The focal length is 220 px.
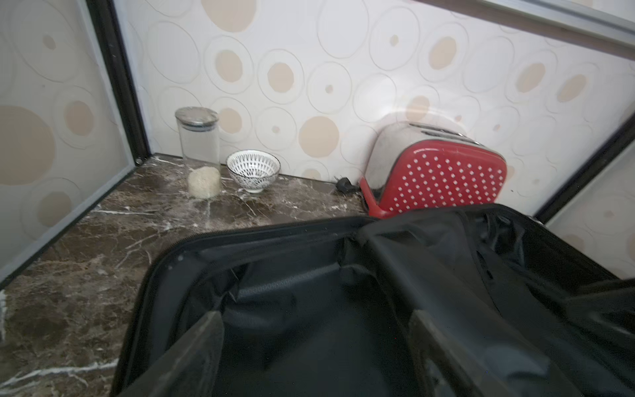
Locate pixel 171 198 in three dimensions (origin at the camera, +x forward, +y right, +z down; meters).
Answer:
(0.438, -0.283, 0.001)

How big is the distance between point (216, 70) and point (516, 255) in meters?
0.728

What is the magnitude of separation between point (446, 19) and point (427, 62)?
0.240ft

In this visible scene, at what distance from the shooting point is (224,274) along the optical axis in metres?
0.276

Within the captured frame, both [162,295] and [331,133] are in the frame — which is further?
[331,133]

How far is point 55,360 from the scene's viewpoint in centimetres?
23.0

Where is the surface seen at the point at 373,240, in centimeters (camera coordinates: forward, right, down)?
(30.2, 8.0, 5.4)

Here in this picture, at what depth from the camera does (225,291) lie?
0.955 feet

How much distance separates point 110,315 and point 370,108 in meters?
0.581

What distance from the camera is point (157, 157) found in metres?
0.533

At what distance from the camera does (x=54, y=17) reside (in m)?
0.346

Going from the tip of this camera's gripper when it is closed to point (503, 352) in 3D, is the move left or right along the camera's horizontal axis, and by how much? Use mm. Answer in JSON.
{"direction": "right", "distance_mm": 172}

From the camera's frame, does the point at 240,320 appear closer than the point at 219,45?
Yes

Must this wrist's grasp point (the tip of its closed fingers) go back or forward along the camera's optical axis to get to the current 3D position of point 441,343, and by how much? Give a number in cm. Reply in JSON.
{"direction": "back", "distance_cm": 2.2}

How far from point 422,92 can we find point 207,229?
546 millimetres

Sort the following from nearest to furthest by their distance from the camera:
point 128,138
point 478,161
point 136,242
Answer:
point 136,242
point 478,161
point 128,138

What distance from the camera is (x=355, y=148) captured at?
59.9 centimetres

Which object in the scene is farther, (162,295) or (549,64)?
(549,64)

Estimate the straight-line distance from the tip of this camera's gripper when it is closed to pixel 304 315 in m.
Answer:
0.245

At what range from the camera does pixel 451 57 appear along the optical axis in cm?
48.4

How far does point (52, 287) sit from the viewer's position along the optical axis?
0.279 metres

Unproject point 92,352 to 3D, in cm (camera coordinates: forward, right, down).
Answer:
(24.1, -24.3, 15.7)

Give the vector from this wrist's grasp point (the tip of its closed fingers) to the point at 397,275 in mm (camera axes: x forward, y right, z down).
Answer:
(172, 99, 36)

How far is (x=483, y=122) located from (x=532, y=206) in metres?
0.380

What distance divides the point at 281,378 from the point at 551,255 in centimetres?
51.2

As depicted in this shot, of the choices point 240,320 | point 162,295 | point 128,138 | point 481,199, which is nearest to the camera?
point 162,295

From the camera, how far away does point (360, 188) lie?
23.41 inches
